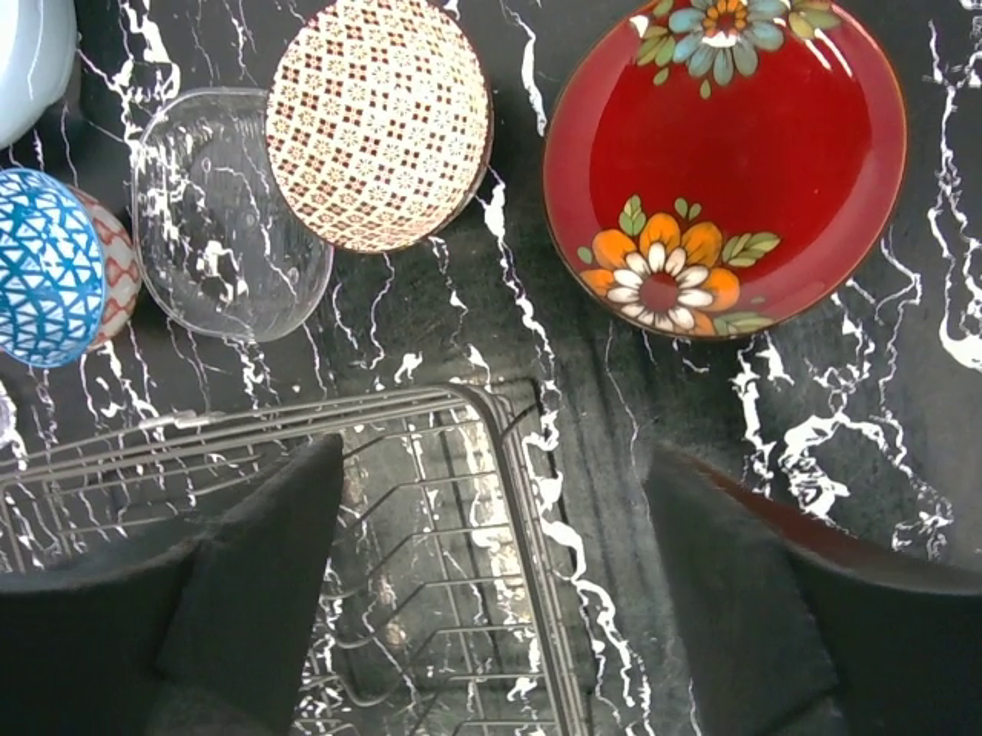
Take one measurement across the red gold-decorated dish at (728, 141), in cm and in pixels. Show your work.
True size ≈ 15.5 cm
Opposite edges: (543, 168), (902, 168)
Size in pixels = 902 - 543 = 359 px
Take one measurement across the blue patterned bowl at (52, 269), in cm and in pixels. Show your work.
True size ≈ 11.1 cm
Opposite edges: (53, 178), (53, 367)
Size in pixels = 367 - 178 = 189 px
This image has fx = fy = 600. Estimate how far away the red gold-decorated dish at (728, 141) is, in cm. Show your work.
Depth = focal length × true size / size in pixels = 600 × 15.5 / 359 = 25.9 cm
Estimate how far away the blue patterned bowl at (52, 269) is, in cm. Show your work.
Depth = focal length × true size / size in pixels = 600 × 11.1 / 189 = 35.2 cm
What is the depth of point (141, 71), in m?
0.379
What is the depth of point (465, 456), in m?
0.355
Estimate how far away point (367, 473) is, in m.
0.376
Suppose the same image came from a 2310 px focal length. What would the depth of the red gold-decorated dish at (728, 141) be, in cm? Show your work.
Depth = focal length × true size / size in pixels = 2310 × 15.5 / 359 = 99.7 cm
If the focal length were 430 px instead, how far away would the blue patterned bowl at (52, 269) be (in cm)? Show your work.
Depth = focal length × true size / size in pixels = 430 × 11.1 / 189 = 25.3 cm
